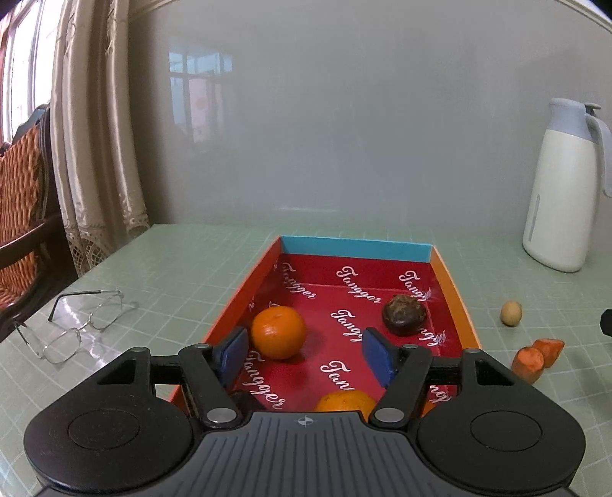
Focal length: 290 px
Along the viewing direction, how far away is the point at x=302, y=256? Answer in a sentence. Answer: The estimated depth of the point at x=302, y=256 from the camera is 31.7 cm.
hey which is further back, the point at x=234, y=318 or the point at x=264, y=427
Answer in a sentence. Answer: Measured from the camera, the farther of the point at x=234, y=318 and the point at x=264, y=427 is the point at x=234, y=318.
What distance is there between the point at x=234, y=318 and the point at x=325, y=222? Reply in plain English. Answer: Straight-line distance, the point at x=234, y=318 to the point at x=325, y=222: 35.8 cm.
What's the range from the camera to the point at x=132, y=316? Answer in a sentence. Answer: From the lens, the point at x=132, y=316 is about 27.8 cm away.
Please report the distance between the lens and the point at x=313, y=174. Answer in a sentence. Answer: The estimated depth of the point at x=313, y=174 from the camera is 49.7 cm.
